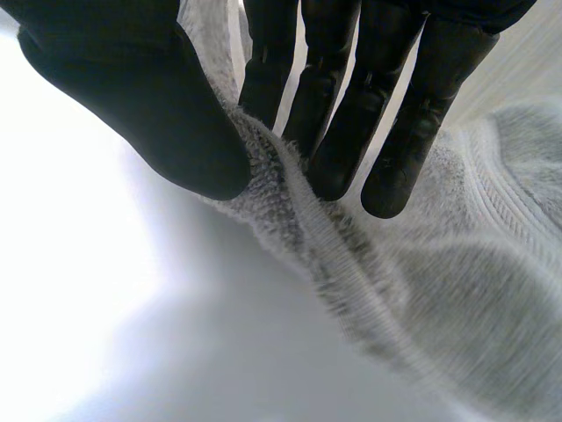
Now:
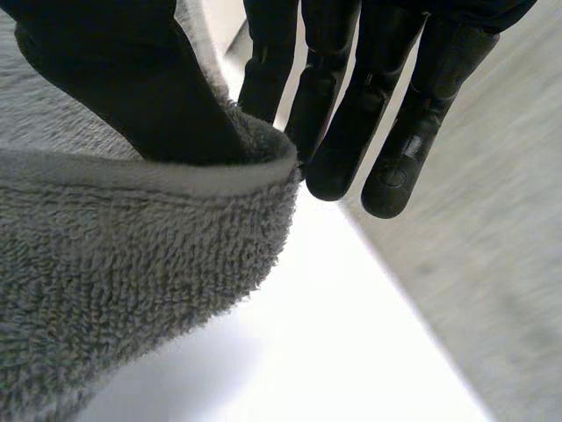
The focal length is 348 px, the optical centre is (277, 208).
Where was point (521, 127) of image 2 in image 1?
out of view
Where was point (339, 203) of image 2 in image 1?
hidden
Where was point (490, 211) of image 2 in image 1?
out of view
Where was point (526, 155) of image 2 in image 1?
out of view
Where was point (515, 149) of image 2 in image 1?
out of view
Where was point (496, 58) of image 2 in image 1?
out of view
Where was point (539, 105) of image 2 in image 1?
out of view
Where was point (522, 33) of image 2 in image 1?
out of view
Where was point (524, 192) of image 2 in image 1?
out of view
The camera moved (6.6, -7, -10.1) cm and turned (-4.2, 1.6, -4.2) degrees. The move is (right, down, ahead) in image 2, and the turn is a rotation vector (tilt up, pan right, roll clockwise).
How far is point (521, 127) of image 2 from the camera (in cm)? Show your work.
Match in image 1: out of view, so can't triangulate
Depth by eye ≈ 56.7 cm
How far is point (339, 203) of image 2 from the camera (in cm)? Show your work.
Match in image 1: hidden, so can't triangulate
Depth by eye ≈ 79.6 cm
